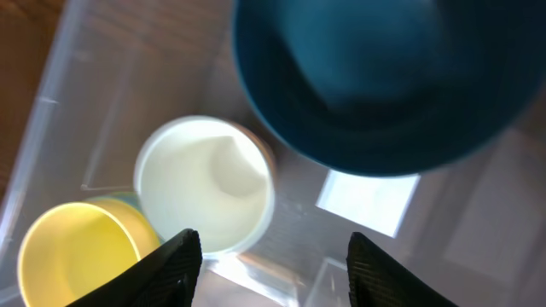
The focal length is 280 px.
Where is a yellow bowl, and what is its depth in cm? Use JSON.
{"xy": [90, 238], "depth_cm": 19.0}
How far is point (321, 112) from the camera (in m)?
0.214
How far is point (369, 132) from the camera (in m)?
0.205
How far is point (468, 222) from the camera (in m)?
0.232
